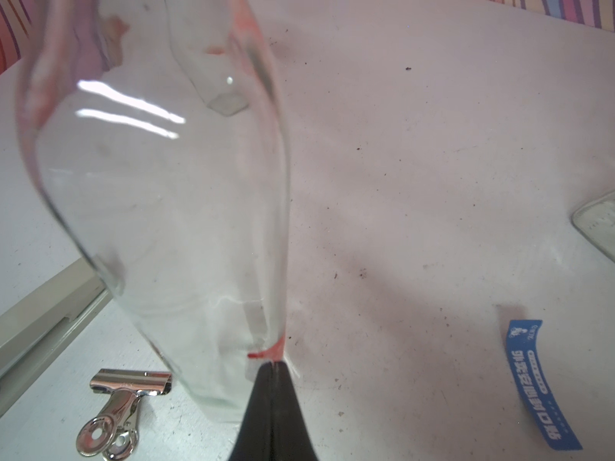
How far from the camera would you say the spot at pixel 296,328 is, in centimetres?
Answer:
Estimated at 21.6 cm.
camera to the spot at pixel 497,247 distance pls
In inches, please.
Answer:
Looks like 9.7 in.
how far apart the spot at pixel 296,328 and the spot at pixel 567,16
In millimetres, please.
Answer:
approx 500 mm
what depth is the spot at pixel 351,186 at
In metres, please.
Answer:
It's roughly 0.268 m from the lens.
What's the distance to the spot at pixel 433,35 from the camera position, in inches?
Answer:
Depth: 13.7 in.
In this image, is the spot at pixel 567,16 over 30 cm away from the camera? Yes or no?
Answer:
yes
